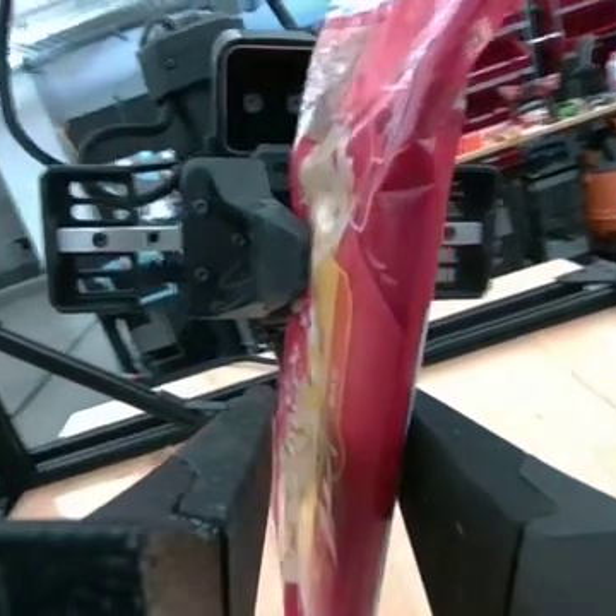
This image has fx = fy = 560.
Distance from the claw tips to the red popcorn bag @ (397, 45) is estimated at 2.5 inches.
